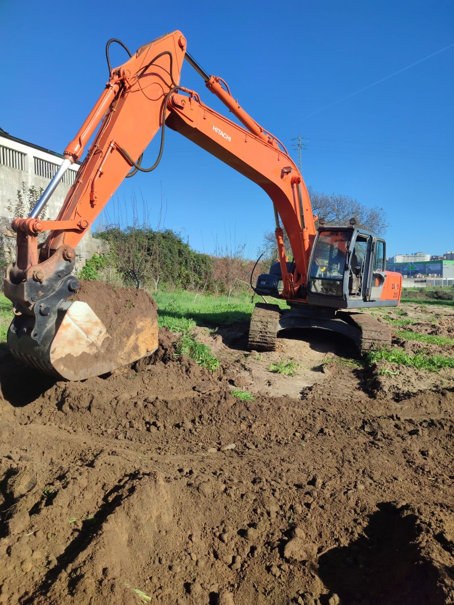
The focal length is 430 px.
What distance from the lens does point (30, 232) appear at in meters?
4.14

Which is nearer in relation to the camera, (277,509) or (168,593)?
(168,593)

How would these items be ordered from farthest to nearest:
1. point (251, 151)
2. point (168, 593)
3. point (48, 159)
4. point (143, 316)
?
point (48, 159) → point (251, 151) → point (143, 316) → point (168, 593)

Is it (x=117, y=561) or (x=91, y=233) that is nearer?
(x=117, y=561)

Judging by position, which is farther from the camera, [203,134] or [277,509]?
[203,134]

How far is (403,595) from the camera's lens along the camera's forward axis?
2.27m

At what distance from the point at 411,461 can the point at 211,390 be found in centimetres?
248

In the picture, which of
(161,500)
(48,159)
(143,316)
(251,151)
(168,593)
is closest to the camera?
(168,593)

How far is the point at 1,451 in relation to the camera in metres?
3.71

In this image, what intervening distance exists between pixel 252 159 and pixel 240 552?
615cm

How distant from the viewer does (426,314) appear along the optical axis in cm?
1677

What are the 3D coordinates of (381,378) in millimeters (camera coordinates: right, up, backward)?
(2383, -1176, -6656)

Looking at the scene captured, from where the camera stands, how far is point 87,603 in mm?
2141

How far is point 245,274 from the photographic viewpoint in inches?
941

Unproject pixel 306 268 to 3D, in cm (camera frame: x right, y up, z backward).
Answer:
(158, 69, -861)

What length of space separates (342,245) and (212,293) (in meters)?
15.0

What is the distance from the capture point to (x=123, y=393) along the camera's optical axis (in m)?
5.04

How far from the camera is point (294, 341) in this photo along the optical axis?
9.30 metres

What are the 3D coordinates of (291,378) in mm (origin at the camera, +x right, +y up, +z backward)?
(1052, -1238, -6973)

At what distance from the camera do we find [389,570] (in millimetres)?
2512

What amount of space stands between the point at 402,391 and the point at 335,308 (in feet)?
8.37

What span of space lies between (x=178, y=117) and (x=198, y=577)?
5.44 m

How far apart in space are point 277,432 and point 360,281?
4.50 metres
